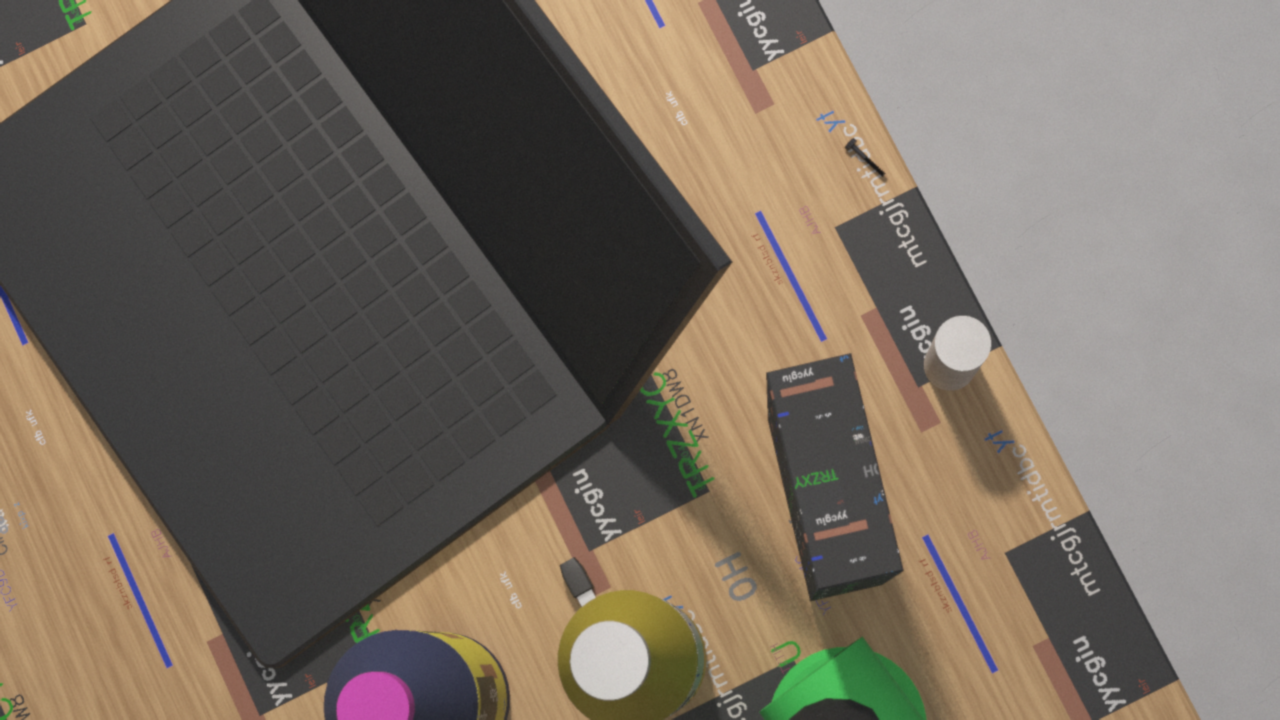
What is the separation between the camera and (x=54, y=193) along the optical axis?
3.485 feet

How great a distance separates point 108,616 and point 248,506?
0.09 metres

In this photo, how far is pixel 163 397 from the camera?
3.422 feet

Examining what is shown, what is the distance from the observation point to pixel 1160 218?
1.96m

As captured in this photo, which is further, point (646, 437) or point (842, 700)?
point (646, 437)

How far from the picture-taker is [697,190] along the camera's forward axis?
1.05 metres

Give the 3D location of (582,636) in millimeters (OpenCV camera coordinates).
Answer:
(-22, 107, 794)

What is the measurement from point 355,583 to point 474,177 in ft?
0.69

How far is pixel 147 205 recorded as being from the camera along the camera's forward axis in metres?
1.06

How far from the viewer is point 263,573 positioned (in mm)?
1027

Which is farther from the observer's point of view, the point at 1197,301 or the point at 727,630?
the point at 1197,301

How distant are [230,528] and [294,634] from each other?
6.3 cm

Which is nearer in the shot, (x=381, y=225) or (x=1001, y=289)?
(x=381, y=225)

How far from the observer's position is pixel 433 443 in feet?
3.38

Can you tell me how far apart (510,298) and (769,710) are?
259 millimetres

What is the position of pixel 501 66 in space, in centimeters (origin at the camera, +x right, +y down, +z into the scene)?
(-6.2, -13.1, 91.5)

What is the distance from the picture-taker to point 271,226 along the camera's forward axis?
1.05 meters
